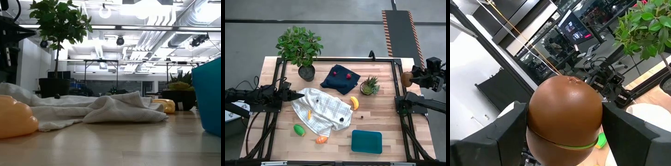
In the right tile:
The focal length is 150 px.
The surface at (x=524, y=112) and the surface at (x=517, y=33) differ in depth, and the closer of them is the surface at (x=524, y=112).
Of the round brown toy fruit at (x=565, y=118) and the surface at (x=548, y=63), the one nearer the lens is the round brown toy fruit at (x=565, y=118).
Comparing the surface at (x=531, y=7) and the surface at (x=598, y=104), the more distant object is the surface at (x=531, y=7).
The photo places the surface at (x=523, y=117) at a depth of 0.09m.
